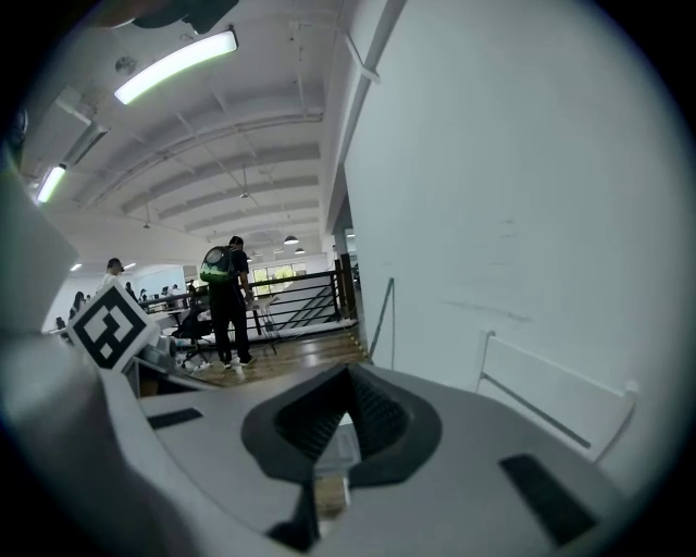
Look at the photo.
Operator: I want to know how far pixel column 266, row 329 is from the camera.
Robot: Approximately 241.2 centimetres
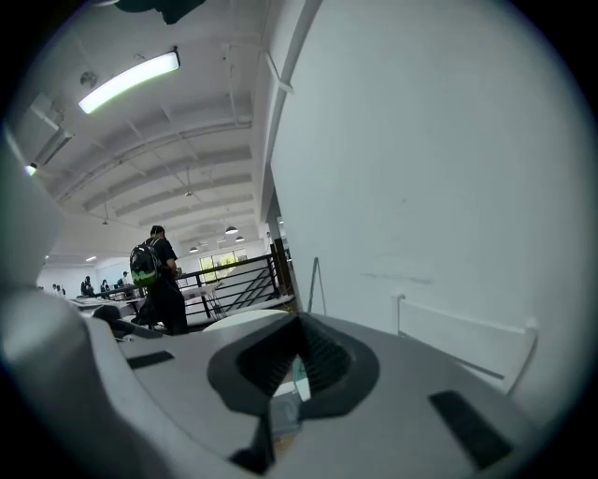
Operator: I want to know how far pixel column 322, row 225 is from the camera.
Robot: Approximately 79.3 centimetres
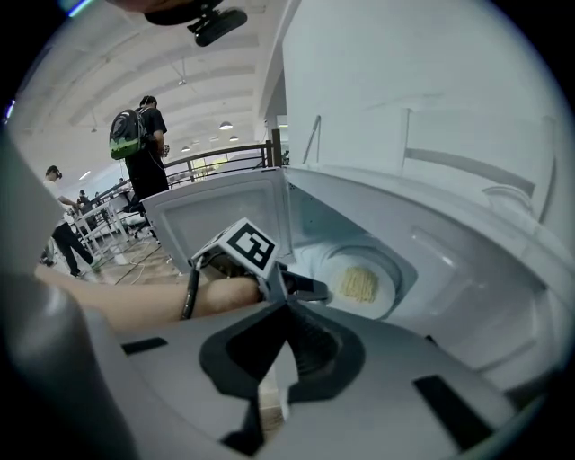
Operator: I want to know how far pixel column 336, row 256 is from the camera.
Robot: Approximately 31.8 centimetres
